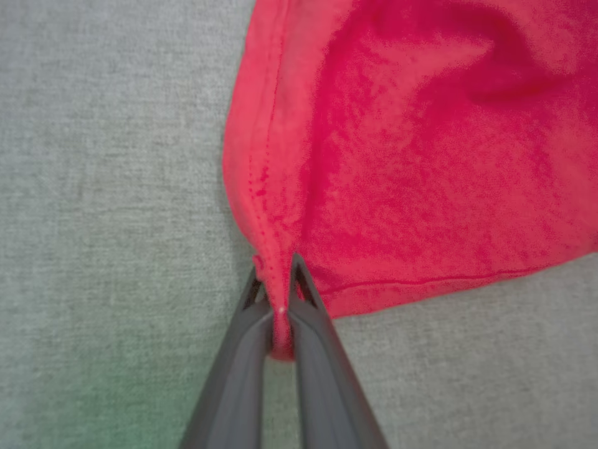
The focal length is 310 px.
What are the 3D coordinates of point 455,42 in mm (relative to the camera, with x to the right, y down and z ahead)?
(65, -76, 130)

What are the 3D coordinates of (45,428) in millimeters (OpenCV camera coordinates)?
(-63, 52, 70)

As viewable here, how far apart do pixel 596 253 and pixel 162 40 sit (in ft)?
0.64

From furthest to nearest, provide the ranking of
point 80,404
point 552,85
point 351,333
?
point 552,85
point 351,333
point 80,404

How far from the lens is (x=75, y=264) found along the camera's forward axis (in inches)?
3.14

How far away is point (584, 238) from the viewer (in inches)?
5.03

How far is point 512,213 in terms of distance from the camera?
0.410 ft

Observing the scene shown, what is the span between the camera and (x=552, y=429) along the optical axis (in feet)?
0.35

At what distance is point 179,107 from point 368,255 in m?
0.08

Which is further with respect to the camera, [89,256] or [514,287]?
[514,287]

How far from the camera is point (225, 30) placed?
123 mm

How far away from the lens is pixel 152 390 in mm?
78

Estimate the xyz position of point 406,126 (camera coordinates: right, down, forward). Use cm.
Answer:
(4.1, -3.8, 12.0)

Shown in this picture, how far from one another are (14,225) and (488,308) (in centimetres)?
15.3

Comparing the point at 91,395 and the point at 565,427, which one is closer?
the point at 91,395

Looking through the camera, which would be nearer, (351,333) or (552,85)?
(351,333)

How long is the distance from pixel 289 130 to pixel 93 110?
0.07 metres

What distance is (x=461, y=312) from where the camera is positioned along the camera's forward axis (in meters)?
0.11

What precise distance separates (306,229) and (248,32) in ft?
0.27

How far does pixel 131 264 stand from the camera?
0.272ft

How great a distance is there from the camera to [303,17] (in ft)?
0.38

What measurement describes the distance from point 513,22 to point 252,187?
0.13 m

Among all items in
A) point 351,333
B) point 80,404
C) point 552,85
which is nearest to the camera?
point 80,404
